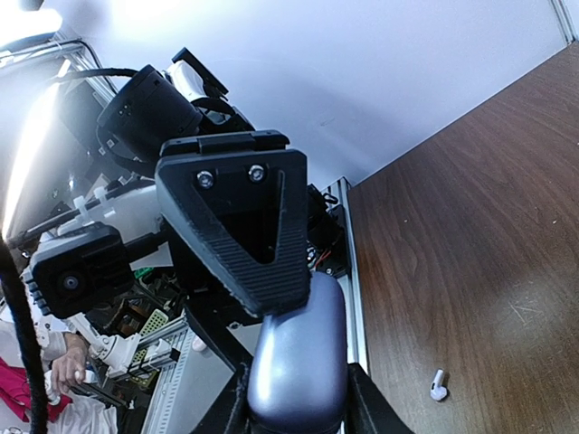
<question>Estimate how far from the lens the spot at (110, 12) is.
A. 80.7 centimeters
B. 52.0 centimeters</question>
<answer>B.</answer>
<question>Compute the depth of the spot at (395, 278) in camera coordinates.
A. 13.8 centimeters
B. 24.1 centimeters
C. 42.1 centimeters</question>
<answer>C.</answer>
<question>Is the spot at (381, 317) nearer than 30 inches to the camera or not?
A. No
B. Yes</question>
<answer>B.</answer>
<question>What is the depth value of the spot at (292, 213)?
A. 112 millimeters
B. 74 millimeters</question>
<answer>A.</answer>
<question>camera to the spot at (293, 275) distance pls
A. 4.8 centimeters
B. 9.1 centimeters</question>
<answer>B.</answer>
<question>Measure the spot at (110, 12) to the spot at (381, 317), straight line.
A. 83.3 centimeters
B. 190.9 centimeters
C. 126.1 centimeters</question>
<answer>A.</answer>
